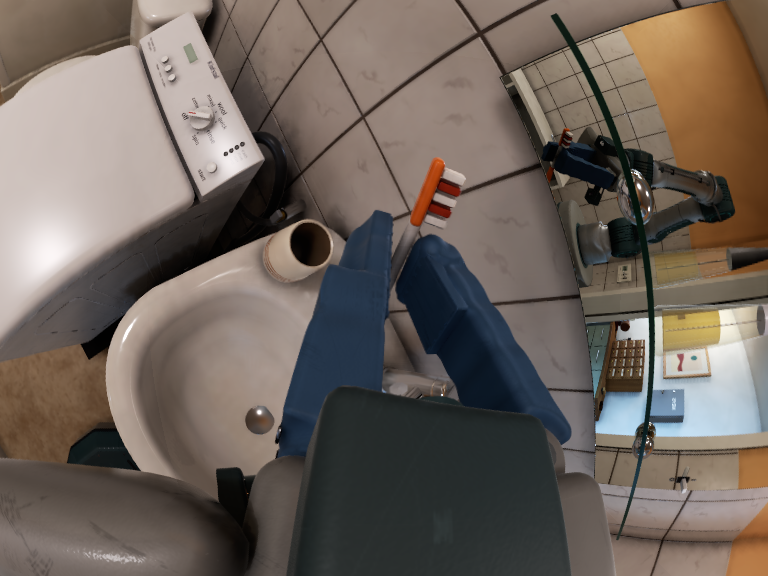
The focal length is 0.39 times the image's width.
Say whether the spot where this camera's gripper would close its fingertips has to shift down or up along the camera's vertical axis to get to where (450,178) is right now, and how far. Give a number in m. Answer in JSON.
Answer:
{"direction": "up", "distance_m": 0.021}

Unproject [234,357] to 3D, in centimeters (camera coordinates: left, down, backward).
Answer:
(26.5, 12.3, -48.0)

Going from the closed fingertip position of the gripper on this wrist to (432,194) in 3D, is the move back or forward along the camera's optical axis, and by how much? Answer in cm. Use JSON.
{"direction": "back", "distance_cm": 3.3}

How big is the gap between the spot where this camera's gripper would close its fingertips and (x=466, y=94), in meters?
0.235

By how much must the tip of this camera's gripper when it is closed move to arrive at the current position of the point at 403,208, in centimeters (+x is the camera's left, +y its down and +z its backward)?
(-2.7, -8.8, -25.9)

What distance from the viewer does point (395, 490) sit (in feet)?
0.079

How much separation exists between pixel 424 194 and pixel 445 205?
1.0 cm

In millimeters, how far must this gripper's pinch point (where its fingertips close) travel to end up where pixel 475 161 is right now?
219

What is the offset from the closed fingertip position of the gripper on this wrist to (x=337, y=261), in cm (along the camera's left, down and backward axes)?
(7.8, -2.1, -34.6)

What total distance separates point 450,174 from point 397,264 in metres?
0.047

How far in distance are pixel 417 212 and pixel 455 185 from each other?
1.9 centimetres

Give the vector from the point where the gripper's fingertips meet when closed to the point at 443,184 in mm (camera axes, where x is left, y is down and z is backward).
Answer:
(-23, -18, 36)

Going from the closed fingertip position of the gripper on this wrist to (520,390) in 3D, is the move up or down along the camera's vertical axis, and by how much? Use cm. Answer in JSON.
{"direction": "down", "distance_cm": 5.4}

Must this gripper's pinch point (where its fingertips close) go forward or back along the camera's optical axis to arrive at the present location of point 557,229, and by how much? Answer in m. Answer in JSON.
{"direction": "forward", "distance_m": 0.129}

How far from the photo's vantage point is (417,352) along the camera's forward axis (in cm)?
55.4

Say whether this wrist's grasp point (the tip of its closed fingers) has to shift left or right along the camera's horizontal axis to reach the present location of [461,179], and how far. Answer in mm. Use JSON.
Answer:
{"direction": "right", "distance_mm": 30}

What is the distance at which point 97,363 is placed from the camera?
2.424ft

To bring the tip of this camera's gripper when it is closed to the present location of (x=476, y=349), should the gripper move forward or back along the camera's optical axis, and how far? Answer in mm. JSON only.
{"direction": "back", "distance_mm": 49}

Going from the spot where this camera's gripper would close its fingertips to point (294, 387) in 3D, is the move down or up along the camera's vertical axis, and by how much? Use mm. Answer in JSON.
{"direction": "down", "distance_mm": 43}

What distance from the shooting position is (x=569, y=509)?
44 mm
